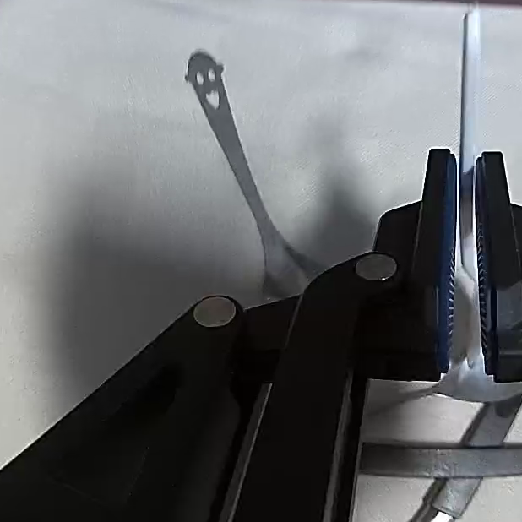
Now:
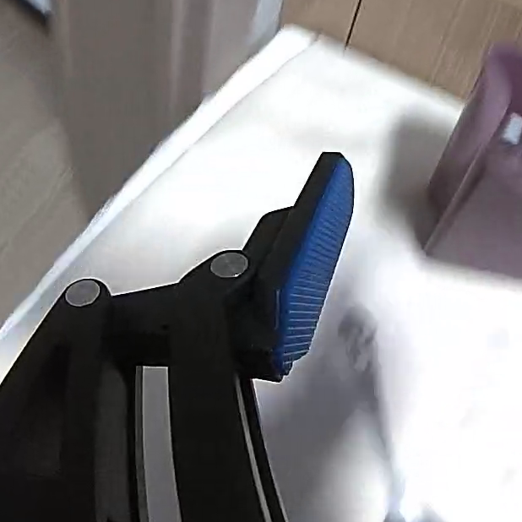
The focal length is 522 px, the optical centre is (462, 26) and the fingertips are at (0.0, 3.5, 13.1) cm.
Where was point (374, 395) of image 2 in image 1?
[232, 132]
